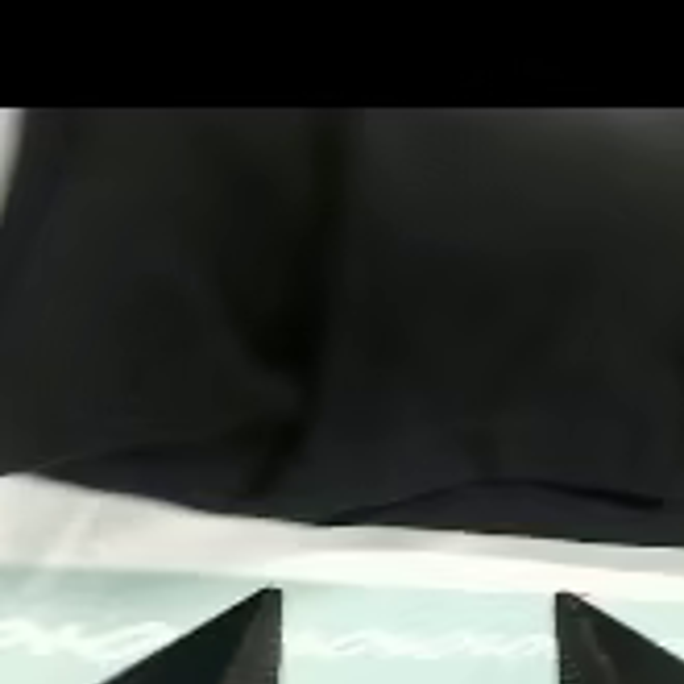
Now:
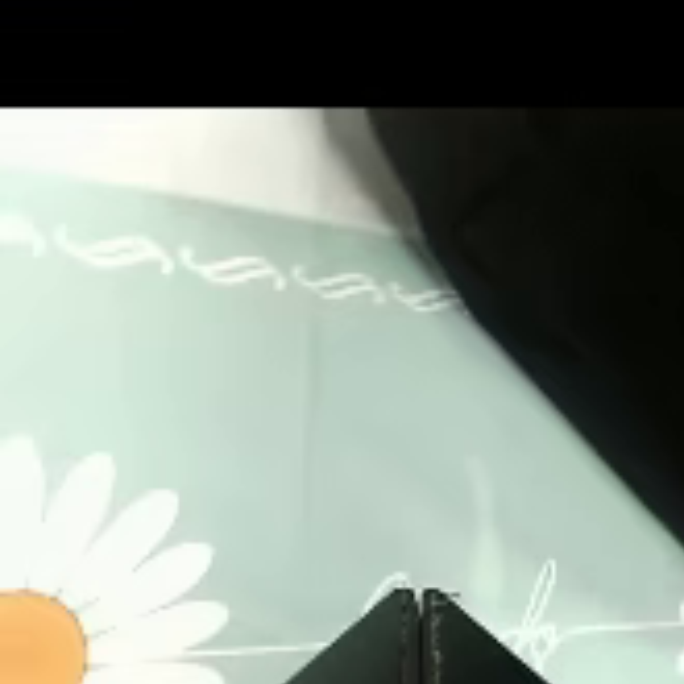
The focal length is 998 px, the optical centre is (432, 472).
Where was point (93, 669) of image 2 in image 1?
out of view
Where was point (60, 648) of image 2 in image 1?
out of view
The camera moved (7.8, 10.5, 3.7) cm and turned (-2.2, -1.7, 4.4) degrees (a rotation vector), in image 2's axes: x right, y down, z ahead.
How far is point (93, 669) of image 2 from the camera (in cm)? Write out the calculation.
In image 1: out of view, so can't triangulate
Estimated depth ~ 27.1 cm
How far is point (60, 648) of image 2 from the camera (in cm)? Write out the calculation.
In image 1: out of view, so can't triangulate
Estimated depth ~ 26.6 cm
